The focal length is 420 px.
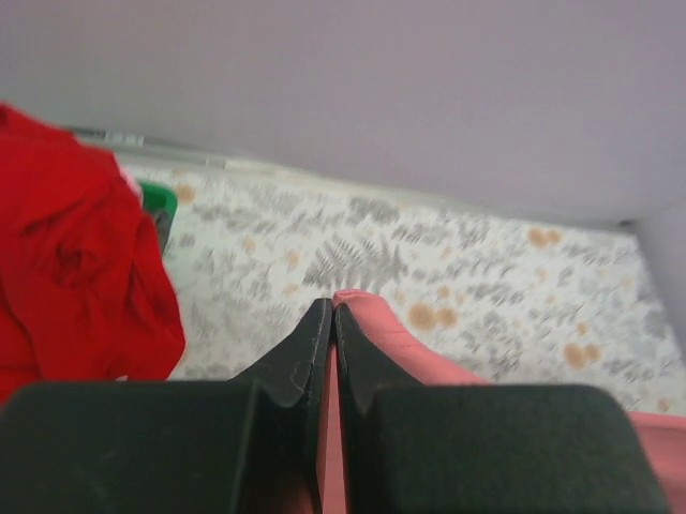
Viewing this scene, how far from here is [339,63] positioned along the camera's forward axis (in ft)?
1.49

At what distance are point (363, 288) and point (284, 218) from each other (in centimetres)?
14.1

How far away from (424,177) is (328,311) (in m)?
0.56

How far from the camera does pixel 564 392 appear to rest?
0.03 metres

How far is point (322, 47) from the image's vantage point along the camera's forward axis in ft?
1.43

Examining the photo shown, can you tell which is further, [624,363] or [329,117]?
[624,363]

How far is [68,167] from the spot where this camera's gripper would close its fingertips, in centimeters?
30.3

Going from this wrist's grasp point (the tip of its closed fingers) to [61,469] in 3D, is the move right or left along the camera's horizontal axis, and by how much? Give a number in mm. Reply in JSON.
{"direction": "left", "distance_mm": 18}

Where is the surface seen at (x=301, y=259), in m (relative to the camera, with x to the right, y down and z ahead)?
(-0.043, -0.002, 0.549)

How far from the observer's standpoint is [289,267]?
539 millimetres

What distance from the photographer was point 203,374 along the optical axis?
45.2 cm

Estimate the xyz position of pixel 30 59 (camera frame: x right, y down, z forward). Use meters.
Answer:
(-0.318, -0.211, 0.435)

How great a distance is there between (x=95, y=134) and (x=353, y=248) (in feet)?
1.20

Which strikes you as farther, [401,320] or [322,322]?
[401,320]

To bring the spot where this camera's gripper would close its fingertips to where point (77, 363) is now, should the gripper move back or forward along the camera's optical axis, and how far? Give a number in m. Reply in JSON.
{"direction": "forward", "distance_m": 0.153}

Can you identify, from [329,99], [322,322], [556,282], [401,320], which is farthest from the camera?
[556,282]

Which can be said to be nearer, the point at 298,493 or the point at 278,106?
the point at 298,493

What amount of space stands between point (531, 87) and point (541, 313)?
337 millimetres

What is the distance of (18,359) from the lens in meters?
0.28

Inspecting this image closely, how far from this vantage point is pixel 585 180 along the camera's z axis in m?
0.68

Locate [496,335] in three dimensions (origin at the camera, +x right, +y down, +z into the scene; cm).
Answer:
(23.3, 10.8, 60.2)

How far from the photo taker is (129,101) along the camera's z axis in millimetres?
492

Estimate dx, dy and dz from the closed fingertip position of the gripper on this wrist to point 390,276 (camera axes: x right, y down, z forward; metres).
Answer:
(0.079, 0.004, 0.434)

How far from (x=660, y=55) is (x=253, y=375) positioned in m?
0.59

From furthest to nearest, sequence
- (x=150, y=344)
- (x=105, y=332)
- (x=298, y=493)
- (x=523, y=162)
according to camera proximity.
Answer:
(x=523, y=162) → (x=150, y=344) → (x=105, y=332) → (x=298, y=493)

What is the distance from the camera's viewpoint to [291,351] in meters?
0.10

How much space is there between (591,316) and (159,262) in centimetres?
65.7
